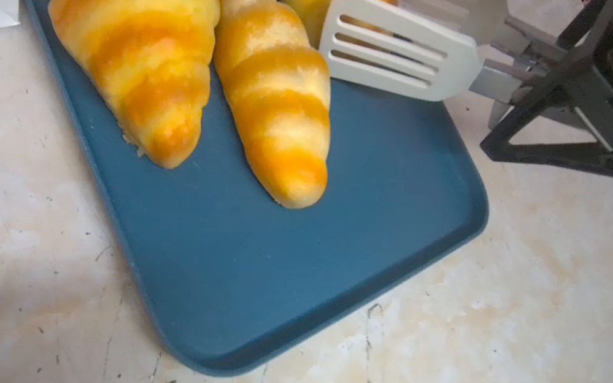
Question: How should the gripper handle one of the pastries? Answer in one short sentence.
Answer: Hold it gently around the middle so that it doesn't get squashed or torn.

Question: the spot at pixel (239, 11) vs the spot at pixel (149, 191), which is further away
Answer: The spot at pixel (239, 11).

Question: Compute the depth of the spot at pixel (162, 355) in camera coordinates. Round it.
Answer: 7 inches.

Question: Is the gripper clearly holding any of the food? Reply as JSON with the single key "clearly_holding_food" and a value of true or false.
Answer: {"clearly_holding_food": false}

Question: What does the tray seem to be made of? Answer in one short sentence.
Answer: The tray seems to be made of plastic.

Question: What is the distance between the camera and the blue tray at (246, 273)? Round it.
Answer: 8 inches.

